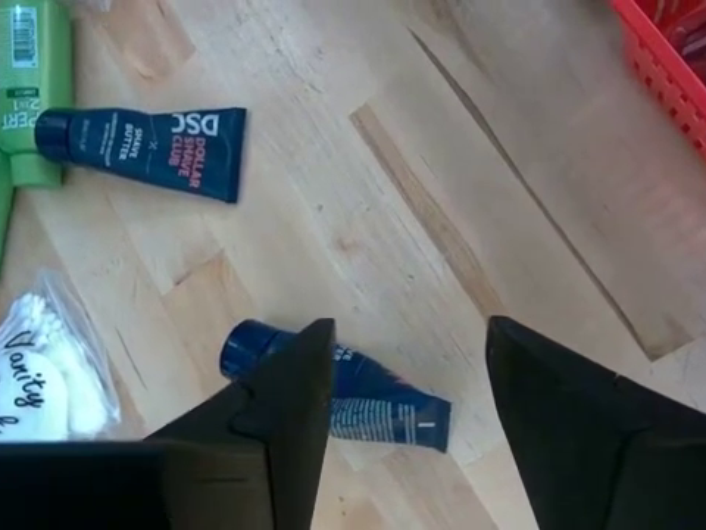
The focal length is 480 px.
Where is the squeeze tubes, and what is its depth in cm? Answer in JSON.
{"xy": [150, 143], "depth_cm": 23.3}
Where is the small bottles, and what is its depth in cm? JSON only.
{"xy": [30, 59], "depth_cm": 24.1}
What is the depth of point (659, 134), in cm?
18.1
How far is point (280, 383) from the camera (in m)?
0.073
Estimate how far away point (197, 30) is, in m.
0.242
